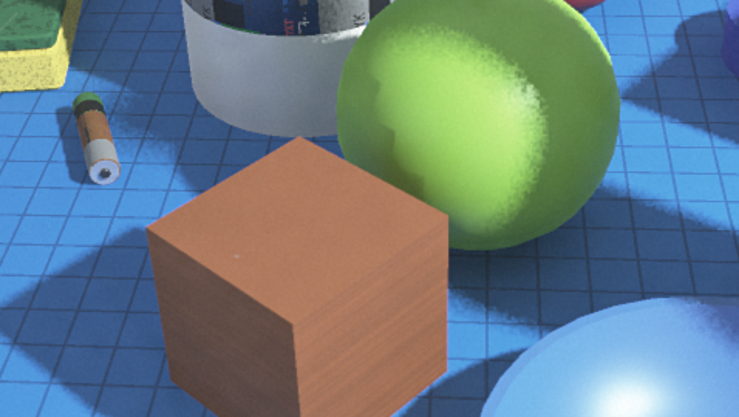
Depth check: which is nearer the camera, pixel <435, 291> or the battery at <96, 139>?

pixel <435, 291>

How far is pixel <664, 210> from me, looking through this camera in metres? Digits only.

0.414

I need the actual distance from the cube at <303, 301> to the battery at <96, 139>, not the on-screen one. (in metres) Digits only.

0.159

